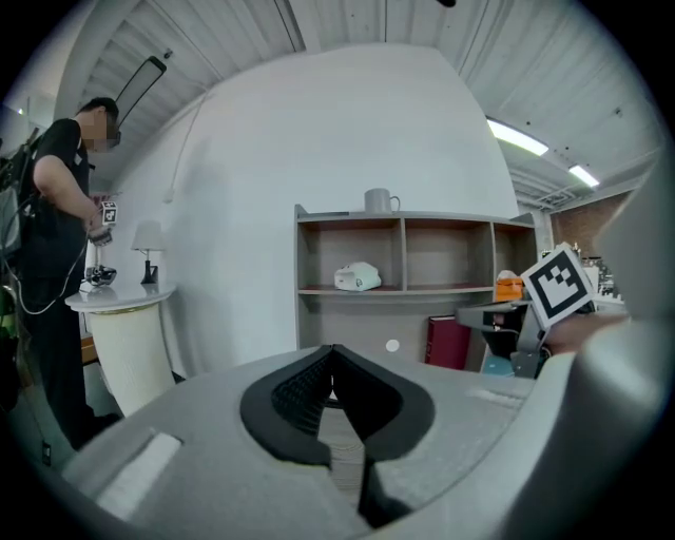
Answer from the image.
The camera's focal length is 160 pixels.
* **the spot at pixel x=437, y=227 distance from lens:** 496 millimeters
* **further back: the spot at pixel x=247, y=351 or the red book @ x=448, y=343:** The spot at pixel x=247, y=351
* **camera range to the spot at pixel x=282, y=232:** 602 millimeters
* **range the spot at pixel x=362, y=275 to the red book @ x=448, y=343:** 423 millimeters
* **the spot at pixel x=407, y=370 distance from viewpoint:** 71 millimeters
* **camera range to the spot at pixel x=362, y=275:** 436 millimeters
